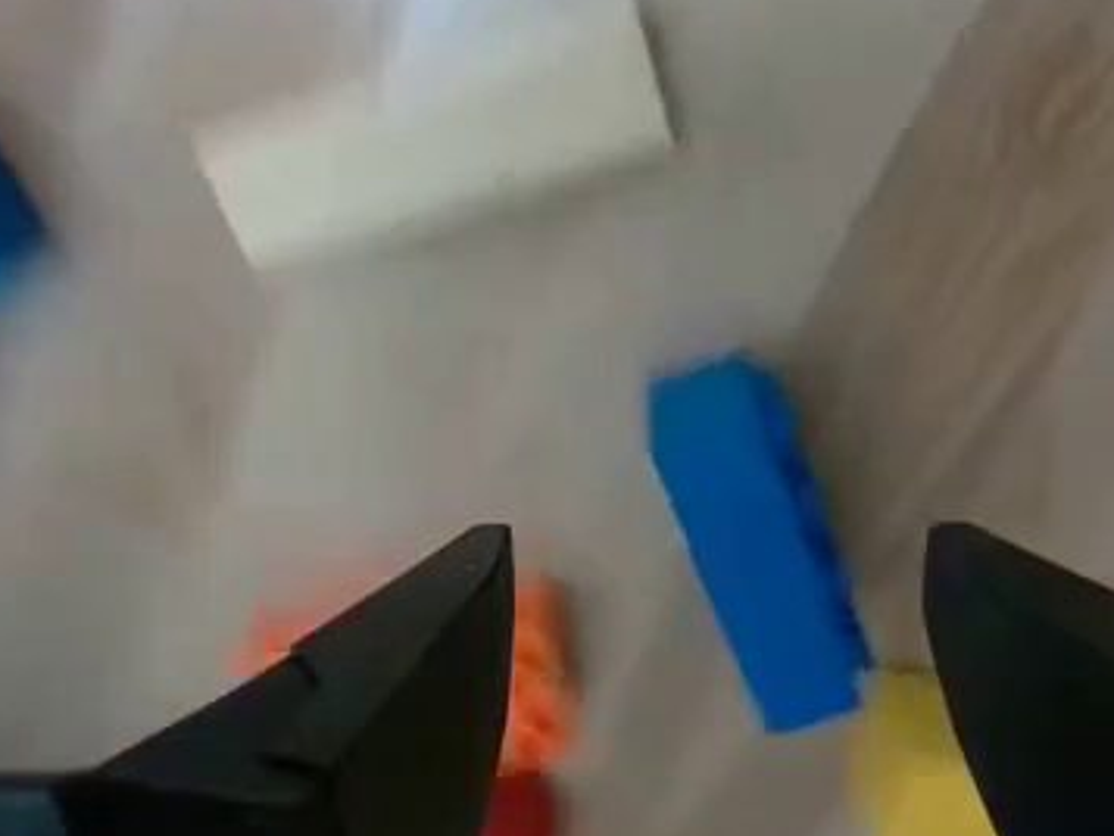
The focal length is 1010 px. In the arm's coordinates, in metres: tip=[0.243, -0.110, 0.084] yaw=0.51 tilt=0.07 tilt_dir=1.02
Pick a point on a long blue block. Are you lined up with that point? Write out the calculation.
Long blue block: at (756, 544)
Spot straight below the gripper: (652, 358)
Error right in the picture ≈ 0.015 m
Error up in the picture ≈ -0.024 m
Picture right, in the arm's axes = (cos(yaw), sin(yaw)) = (cos(0.51), sin(0.51)) = (0.873, 0.488)
Picture up, in the arm's axes = (-sin(yaw), cos(yaw)) = (-0.488, 0.873)
Move = error right × picture right + error up × picture up = 0.015 × (0.873, 0.488) + (-0.024) × (-0.488, 0.873) = (0.025, -0.014) m
Goal = tip + move = (0.243, -0.110) + (0.025, -0.014) = (0.268, -0.124) m
Distance to move = √(0.025² + (-0.014)²) = 0.029 m
Lined up (within 0.02 m)? 0.029 ≥ 0.02, so no
